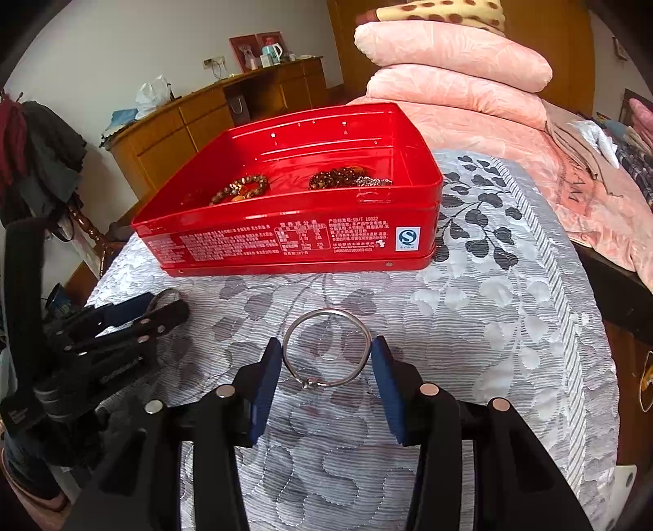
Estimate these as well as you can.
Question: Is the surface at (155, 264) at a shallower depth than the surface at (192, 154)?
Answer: yes

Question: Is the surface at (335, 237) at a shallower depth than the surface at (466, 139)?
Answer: yes

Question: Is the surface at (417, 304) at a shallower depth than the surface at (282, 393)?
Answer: no

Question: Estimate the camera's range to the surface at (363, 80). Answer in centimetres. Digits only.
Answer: 291.6

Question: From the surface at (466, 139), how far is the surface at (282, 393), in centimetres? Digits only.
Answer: 65.7

